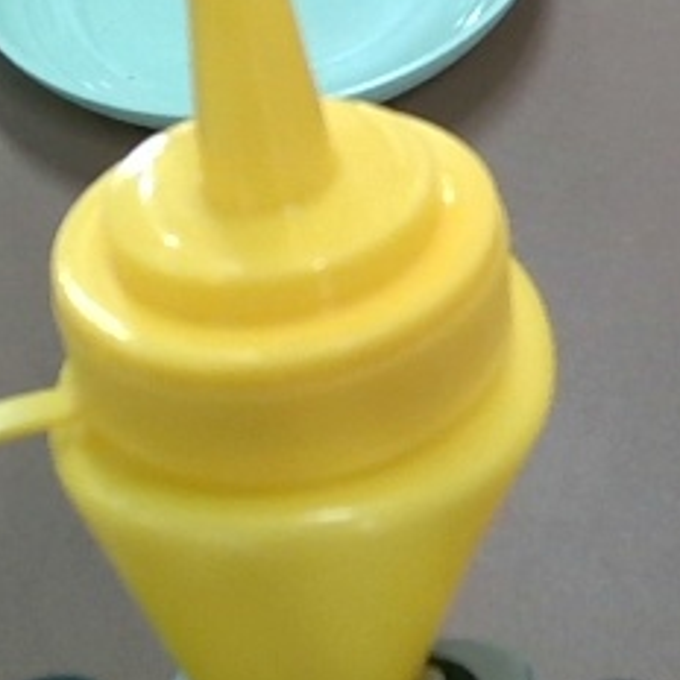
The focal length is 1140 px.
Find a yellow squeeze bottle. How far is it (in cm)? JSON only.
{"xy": [312, 370], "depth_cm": 8.9}
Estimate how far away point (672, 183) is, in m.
0.333
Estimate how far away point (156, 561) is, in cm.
9.6
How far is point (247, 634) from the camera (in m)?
0.099
